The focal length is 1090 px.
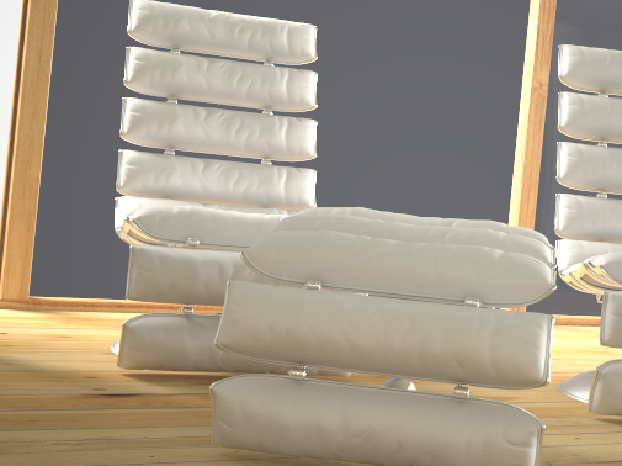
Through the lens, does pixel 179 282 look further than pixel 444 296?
Yes

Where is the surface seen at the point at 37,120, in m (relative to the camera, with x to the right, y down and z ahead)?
(-0.84, -0.35, 3.48)

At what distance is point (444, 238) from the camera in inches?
82.1

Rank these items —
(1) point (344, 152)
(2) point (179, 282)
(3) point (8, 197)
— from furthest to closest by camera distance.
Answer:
(1) point (344, 152)
(3) point (8, 197)
(2) point (179, 282)

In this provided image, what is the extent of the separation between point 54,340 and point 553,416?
1325 millimetres

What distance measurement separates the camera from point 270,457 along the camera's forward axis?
1.93 m

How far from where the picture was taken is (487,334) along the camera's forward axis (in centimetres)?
178

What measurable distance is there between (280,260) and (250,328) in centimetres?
16

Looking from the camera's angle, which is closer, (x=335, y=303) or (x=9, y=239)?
(x=335, y=303)

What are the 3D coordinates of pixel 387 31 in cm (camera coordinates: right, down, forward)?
(28, -73, 395)

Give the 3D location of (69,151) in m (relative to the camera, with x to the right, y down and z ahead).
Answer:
(-0.75, -0.26, 3.54)

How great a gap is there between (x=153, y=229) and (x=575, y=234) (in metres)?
1.19

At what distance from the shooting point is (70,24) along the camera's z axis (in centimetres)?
351

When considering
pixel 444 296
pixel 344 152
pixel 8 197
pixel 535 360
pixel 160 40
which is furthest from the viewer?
pixel 344 152

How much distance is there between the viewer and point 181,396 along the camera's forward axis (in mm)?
2392

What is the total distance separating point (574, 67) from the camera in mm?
3150

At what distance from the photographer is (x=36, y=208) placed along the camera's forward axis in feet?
11.5

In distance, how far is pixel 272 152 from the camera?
325 cm

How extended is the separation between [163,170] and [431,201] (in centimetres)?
131

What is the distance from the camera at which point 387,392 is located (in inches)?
73.3

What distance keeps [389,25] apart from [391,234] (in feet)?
6.59

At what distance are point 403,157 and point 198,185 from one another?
1.12m
